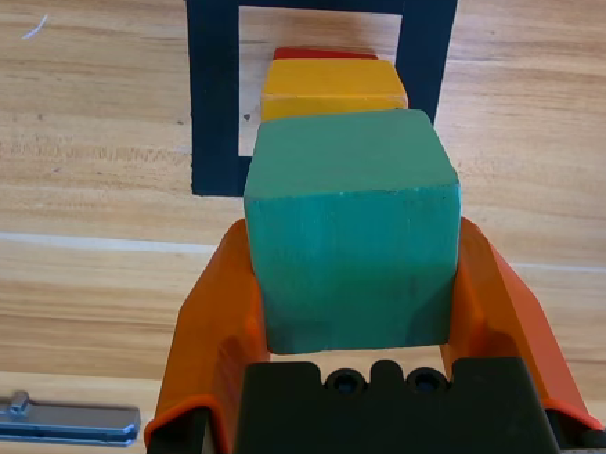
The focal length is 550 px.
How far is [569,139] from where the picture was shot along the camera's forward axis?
229 mm

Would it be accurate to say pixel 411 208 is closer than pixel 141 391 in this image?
Yes

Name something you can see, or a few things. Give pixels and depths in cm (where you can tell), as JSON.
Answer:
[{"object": "green cube", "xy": [350, 226], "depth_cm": 10.6}, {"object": "red cube", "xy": [325, 51]}, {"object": "yellow cube", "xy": [334, 86], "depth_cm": 14.7}]

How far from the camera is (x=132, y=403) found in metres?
0.32

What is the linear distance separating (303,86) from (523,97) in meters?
0.12

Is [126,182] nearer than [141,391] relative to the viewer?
Yes

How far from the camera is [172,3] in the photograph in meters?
0.20

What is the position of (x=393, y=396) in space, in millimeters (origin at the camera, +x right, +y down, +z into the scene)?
(13, 24, 77)

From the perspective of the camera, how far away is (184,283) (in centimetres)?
27.2

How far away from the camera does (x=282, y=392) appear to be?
0.256 ft

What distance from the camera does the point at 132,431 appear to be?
0.31m

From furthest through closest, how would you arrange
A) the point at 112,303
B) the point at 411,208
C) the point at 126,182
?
the point at 112,303 > the point at 126,182 > the point at 411,208

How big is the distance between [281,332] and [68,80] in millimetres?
159

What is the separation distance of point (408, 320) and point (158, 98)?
0.500 ft

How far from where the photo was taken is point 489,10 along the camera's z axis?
0.20 m

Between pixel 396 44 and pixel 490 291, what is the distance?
135 mm

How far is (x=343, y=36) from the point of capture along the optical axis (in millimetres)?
209

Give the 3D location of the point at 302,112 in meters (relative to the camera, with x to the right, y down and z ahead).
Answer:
(0.000, -0.030, 0.142)
